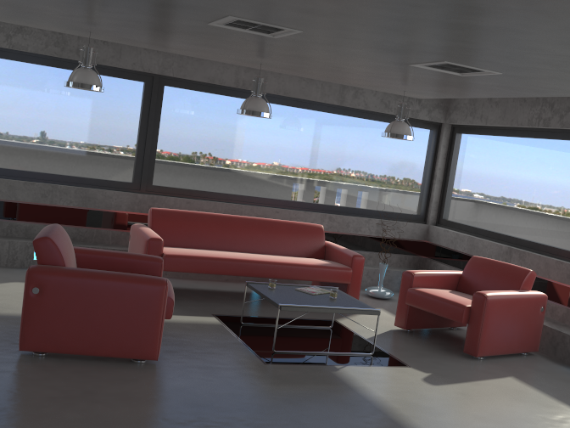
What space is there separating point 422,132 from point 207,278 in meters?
3.86

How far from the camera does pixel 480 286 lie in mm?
8195

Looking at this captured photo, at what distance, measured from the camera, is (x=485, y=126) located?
33.4 feet

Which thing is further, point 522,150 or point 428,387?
point 522,150

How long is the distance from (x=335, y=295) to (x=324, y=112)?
3788 mm

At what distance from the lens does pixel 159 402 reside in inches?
198

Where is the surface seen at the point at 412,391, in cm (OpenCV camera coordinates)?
(103, 143, 604)

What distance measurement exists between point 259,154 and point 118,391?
213 inches

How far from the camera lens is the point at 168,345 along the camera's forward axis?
639cm

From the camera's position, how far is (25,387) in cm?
496

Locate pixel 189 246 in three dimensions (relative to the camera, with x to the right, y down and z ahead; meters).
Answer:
(-1.11, 0.38, 8.82)

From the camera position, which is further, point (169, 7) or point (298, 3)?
point (169, 7)

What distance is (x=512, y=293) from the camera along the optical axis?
751cm

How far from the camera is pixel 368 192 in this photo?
10.8 metres

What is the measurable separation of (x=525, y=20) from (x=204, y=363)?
3573mm

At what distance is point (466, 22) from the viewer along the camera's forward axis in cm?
429

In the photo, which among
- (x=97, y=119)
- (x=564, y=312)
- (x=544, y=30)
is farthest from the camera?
(x=97, y=119)

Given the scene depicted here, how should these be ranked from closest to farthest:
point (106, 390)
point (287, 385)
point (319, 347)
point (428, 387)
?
point (106, 390) → point (287, 385) → point (428, 387) → point (319, 347)

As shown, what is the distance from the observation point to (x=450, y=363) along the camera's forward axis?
709cm

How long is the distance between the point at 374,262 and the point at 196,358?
5096mm

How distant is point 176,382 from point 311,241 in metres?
4.21

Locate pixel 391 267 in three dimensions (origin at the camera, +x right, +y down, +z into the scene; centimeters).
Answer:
(154, 77, 1086)

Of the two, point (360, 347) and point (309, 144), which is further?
point (309, 144)
